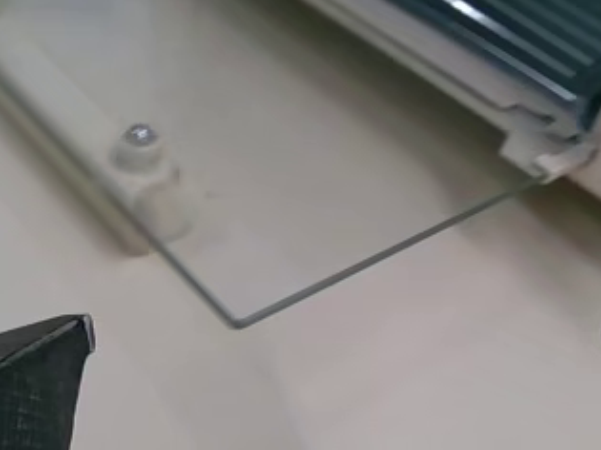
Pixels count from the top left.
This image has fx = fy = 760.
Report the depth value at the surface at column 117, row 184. 222 mm
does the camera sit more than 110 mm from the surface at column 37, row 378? no
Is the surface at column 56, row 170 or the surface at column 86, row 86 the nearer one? the surface at column 56, row 170
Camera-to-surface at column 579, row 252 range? 245 mm
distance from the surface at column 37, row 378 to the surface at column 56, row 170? 170 mm
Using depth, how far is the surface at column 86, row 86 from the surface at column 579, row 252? 184 mm
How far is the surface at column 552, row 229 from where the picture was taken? 254 mm
